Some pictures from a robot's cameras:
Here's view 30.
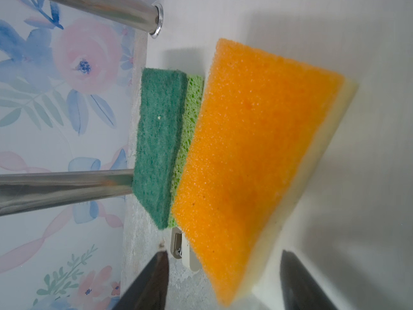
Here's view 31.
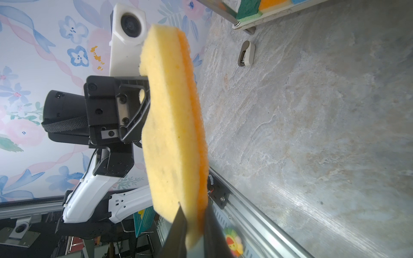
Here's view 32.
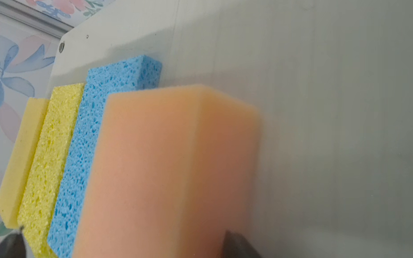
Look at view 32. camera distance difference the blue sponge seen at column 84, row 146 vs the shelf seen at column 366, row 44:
9.3 cm
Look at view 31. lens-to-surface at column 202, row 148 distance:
8.1 cm
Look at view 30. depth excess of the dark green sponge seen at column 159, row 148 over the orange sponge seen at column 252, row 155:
7.9 cm
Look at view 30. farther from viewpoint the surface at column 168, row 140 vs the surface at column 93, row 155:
The surface at column 93, row 155
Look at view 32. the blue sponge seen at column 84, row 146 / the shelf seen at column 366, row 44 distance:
16.2 cm
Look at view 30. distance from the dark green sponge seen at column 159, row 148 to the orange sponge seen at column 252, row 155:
9.8 cm
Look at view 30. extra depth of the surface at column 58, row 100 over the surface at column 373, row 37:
38.1 cm
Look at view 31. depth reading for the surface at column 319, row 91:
29.5 cm
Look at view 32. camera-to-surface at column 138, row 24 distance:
20.4 cm
